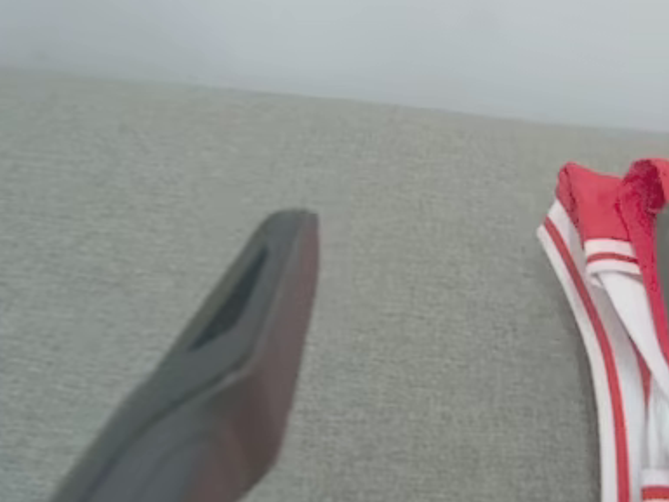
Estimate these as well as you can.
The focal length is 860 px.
> Is the spot at 417,132 out past 19 cm from the camera? Answer in JSON.
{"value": true}
> Is the spot at 2,77 farther from the camera than the spot at 518,499, or is it the other way around? Answer in JSON.
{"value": "spot at 2,77"}
> If you measured straight from the spot at 179,160 to the spot at 124,118 with a ruler, what would you get? (Unit: cm) Answer in JSON.
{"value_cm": 4.7}
> What is the Euclidean distance between the spot at 2,77 and the spot at 138,499? (Unit: cm) Answer in JSON.
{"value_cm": 40.9}
> How far back from the lens is the spot at 120,46? (Unit: cm) Answer in JSON.
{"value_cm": 61.2}
> How far from the camera would you say the spot at 138,499 is? (Unit: cm) Answer in JSON.
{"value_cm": 7.6}
